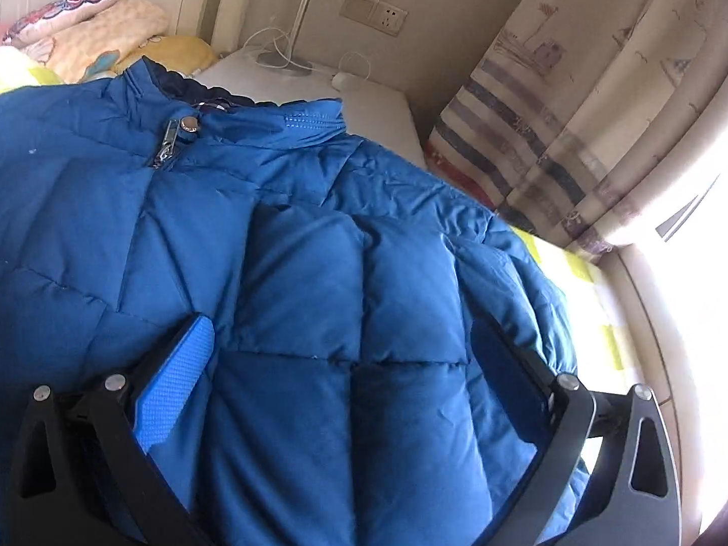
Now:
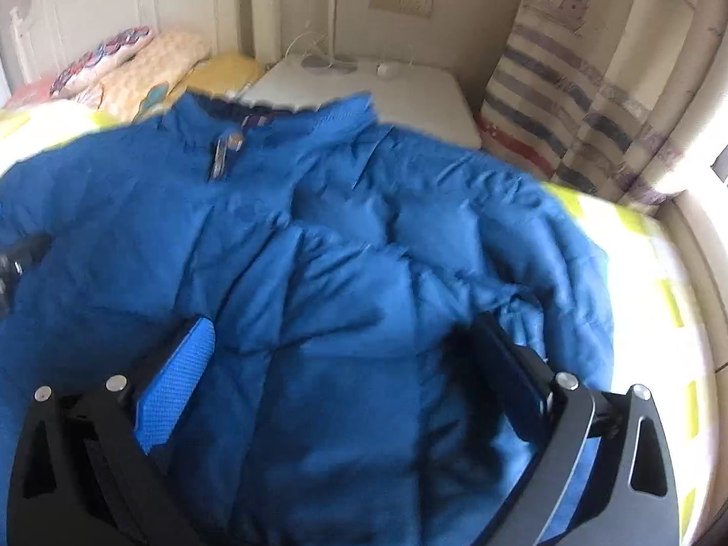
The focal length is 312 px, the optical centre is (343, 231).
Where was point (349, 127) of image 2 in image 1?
[319, 133]
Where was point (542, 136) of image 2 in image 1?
[487, 171]
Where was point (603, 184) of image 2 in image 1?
[550, 229]
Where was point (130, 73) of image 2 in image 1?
[84, 33]
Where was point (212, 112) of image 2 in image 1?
[164, 90]
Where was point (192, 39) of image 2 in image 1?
[154, 10]
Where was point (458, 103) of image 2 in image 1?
[406, 126]
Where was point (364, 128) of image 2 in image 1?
[332, 137]
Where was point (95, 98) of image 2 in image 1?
[44, 53]
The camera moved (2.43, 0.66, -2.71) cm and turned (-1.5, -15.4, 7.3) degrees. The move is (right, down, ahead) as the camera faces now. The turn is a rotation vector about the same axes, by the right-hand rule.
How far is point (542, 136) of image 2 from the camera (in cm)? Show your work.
Match in image 1: (487, 171)
Lens distortion: too large to triangulate
Depth by eye ≈ 53.7 cm
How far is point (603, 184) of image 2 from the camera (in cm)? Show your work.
Match in image 1: (550, 229)
Lens distortion: too large to triangulate
Depth by eye ≈ 36.2 cm
